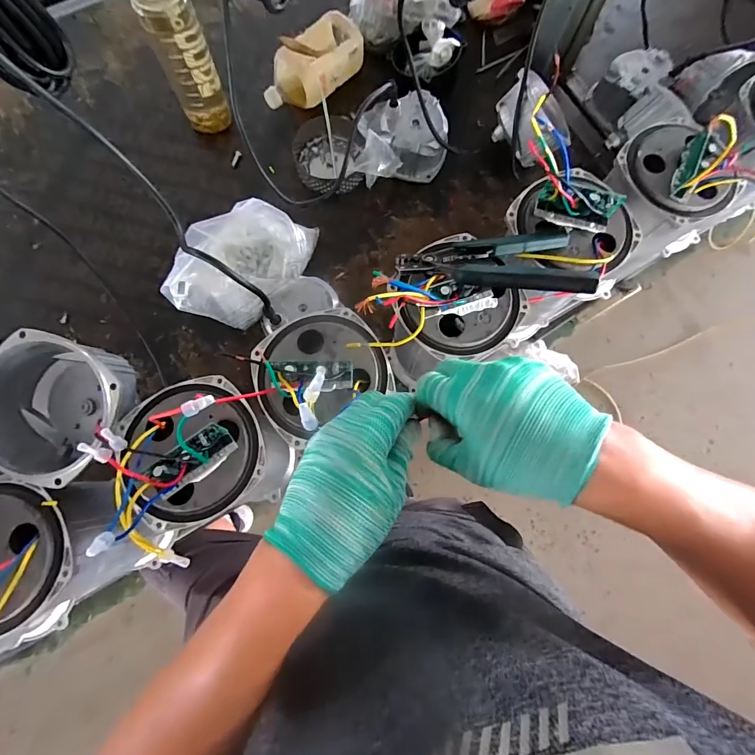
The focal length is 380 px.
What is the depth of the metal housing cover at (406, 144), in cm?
68.5
